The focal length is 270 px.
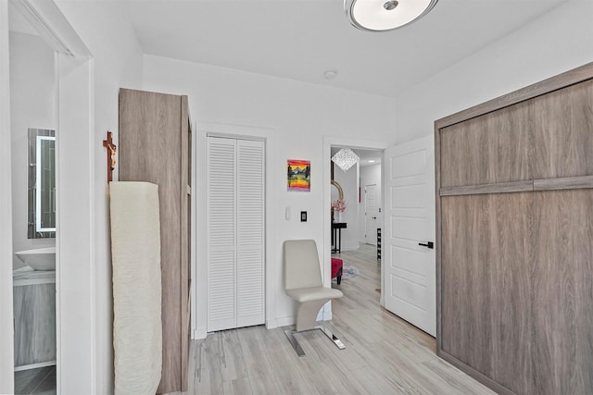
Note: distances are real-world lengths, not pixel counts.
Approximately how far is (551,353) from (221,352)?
2.37 m

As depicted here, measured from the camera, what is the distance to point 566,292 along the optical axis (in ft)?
5.17

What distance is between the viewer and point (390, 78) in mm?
3051

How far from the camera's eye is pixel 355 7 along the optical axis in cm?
149

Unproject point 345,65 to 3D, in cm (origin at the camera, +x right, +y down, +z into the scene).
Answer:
(49, -135, 277)

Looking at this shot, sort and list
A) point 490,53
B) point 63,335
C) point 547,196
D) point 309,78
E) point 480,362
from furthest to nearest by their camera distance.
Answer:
1. point 309,78
2. point 490,53
3. point 480,362
4. point 547,196
5. point 63,335

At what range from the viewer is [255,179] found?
2.96m

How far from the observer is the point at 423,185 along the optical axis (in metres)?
2.86

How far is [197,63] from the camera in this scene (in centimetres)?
272

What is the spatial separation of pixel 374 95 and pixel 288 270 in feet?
7.92

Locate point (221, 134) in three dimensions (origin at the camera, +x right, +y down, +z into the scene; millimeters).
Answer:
(-762, -644, 2791)

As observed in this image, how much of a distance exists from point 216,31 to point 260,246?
2.05m

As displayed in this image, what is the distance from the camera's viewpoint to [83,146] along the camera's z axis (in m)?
1.25

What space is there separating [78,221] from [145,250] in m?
0.37

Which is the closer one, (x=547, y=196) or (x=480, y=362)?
(x=547, y=196)

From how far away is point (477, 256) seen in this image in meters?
2.07

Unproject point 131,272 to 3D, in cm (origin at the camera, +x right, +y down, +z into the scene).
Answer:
(-89, 40, 146)

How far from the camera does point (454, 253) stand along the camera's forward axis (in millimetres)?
2266

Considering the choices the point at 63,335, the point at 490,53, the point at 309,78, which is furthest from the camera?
the point at 309,78

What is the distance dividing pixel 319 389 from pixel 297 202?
174 centimetres

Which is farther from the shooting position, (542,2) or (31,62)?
(542,2)

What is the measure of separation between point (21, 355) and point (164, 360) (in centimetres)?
74

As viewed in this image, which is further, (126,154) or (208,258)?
(208,258)
